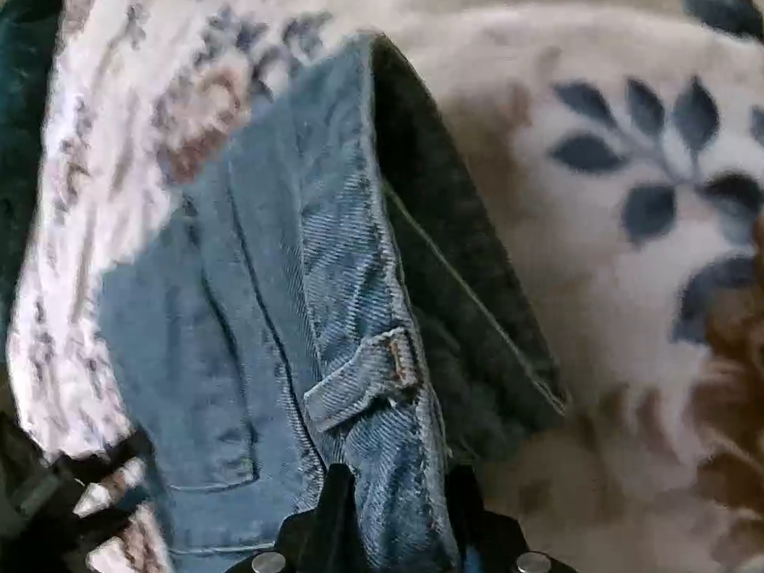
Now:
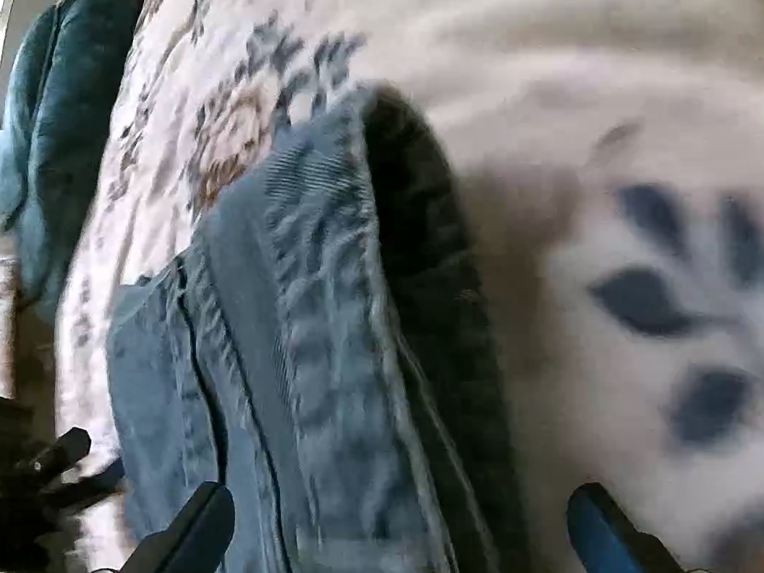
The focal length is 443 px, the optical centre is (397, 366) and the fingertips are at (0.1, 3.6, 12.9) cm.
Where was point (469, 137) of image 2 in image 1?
[439, 72]
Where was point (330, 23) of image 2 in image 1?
[292, 6]
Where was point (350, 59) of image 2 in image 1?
[321, 32]
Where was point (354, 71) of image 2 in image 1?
[330, 38]
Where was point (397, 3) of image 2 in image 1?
out of view
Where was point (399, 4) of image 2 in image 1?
out of view
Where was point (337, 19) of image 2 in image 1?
[298, 3]
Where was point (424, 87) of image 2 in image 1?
[401, 38]
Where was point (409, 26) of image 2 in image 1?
[373, 0]
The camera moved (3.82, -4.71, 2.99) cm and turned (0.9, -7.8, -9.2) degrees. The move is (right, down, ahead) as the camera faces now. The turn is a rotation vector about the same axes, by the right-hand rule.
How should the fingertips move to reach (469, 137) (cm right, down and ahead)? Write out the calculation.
In image 1: (439, 72)
Lens distortion: too large to triangulate
Depth by eye ≈ 13.5 cm
Right of the camera ≈ 2.4 cm
Down from the camera ≈ -7.8 cm
Offset = (right, down, depth) − fingertips = (2.4, -7.8, 13.5) − (0.1, 3.6, 12.9) = (2.3, -11.4, 0.6) cm
Between the fingers? no
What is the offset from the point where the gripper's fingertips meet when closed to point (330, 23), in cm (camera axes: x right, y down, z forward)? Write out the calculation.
In image 1: (292, 6)
Lens distortion: noticeable, but triangulation still works here
Without the rotation = (292, 6) rotated by (-0.9, 7.8, 9.2) degrees = (411, 15)
Disparity in x = 411 − 330 = 81 px
Pixels from centre = 411 − 397 = 14 px
Depth = (focal length × move right − pixels from centre × move ahead) ÷ disparity = (443 × 3.82 − 14 × 2.99) ÷ 81 = (1692.26 − 41.86) ÷ 81 = 1650.4 ÷ 81 = 20.4 cm
Right of the camera ≈ -4.0 cm
Down from the camera ≈ -20.6 cm
Offset = (right, down, depth) − fingertips = (-4.0, -20.6, 20.4) − (0.1, 3.6, 12.9) = (-4.1, -24.2, 7.5) cm
Between the fingers? no
